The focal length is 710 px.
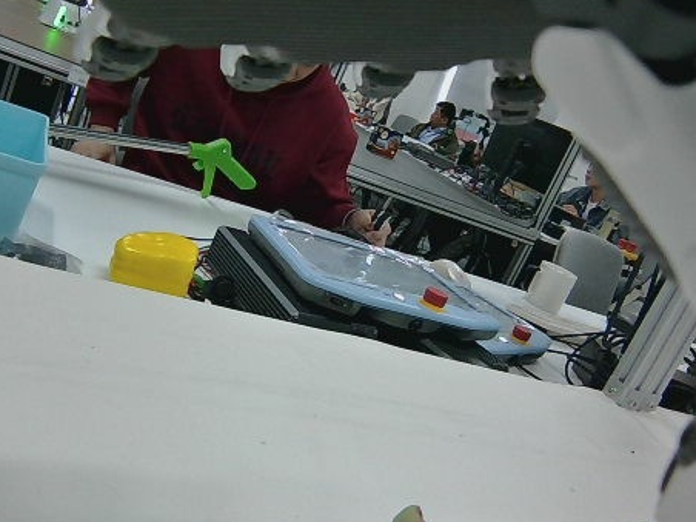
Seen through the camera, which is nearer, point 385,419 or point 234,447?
point 234,447

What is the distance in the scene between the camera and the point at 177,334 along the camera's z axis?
54.3 cm

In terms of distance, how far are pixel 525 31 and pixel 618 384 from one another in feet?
2.811

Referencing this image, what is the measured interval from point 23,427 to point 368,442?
0.242 m

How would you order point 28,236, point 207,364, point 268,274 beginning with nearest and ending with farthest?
point 207,364 < point 28,236 < point 268,274

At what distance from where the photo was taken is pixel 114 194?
3.529 ft

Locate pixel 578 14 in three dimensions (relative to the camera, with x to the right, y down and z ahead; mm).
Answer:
(26, -28, 80)

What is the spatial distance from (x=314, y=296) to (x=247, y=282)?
0.099 metres

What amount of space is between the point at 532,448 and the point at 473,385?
99mm

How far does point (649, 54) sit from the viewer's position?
0.261 feet

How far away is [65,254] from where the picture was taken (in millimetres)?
741

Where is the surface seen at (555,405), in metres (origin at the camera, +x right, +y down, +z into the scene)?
(0.218, 0.152, 0.768)

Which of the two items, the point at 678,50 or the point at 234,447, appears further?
the point at 234,447

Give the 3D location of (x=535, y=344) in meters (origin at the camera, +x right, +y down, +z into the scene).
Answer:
(0.294, 0.130, 1.140)

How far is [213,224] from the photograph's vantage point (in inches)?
45.20

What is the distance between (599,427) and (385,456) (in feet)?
1.153

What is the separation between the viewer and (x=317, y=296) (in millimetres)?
780

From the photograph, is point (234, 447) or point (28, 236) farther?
point (28, 236)

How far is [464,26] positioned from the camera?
0.307 ft

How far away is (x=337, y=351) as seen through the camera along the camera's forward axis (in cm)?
64.9

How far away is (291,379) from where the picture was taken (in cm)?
55.7

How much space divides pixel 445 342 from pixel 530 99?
722 millimetres

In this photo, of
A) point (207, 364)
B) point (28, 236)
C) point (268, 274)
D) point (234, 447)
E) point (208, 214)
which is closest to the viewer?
point (234, 447)
